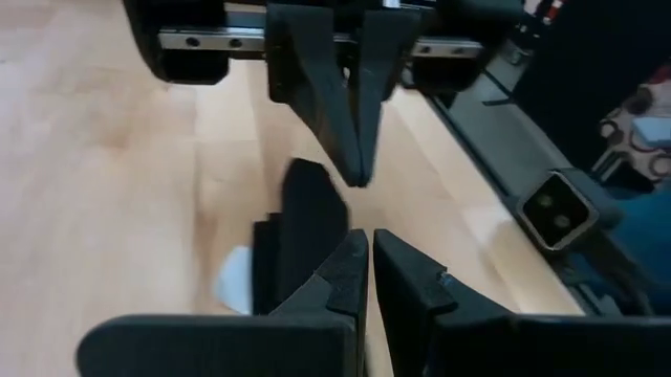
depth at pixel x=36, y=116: 255 millimetres.
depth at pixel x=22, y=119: 250 millimetres.
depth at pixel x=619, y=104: 1450 millimetres.
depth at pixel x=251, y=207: 233 millimetres.
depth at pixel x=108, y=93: 291 millimetres.
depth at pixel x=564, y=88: 1663 millimetres.
